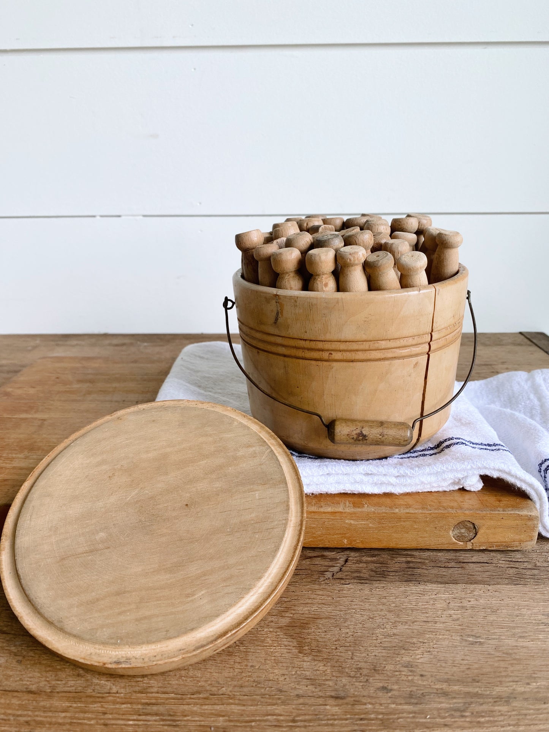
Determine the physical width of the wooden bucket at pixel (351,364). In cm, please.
16.6 cm
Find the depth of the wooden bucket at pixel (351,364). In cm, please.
54.4 cm
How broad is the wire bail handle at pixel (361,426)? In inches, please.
6.5 in
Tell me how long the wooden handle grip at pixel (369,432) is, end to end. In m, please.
0.066 m
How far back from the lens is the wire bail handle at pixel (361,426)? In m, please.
0.551 m
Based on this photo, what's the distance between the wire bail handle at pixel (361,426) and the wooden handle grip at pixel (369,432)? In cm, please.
0.8 cm
